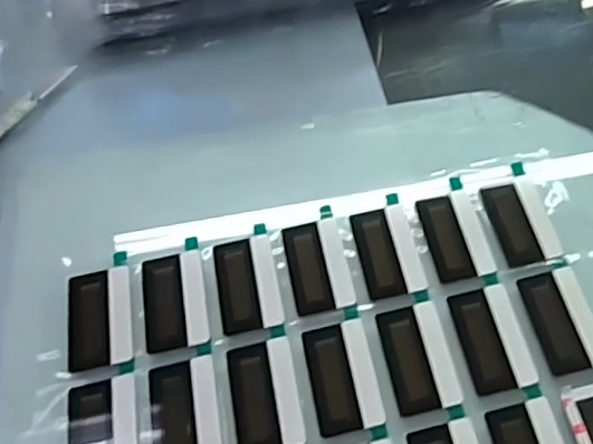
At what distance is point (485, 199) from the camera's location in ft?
1.217

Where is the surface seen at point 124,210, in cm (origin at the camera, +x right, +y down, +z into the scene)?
(-10.3, -0.9, 39.6)

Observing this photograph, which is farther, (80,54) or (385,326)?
(80,54)

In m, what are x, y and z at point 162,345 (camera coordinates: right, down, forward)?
(-0.070, 0.064, 0.355)

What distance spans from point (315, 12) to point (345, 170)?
13.1 centimetres

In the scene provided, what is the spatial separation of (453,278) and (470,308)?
19 mm

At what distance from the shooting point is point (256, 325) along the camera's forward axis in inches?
13.94

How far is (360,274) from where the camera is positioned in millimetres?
360

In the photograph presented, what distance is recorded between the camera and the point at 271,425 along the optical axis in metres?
0.332

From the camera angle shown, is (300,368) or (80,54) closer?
(300,368)

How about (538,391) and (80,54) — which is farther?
(80,54)

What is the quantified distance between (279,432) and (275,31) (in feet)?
0.887

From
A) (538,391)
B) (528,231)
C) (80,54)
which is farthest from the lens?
(80,54)

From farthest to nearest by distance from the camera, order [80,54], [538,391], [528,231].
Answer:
1. [80,54]
2. [528,231]
3. [538,391]

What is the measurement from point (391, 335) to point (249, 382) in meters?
0.078

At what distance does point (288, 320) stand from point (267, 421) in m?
0.051

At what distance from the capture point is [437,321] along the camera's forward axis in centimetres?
34.4

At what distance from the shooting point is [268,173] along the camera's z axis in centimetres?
40.6

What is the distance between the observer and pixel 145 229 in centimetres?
38.8

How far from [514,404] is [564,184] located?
0.443 feet

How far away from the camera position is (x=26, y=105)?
43.3 centimetres

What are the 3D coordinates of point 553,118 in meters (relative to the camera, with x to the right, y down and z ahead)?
(0.171, -0.068, 0.392)

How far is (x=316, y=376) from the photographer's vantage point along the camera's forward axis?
13.36 inches
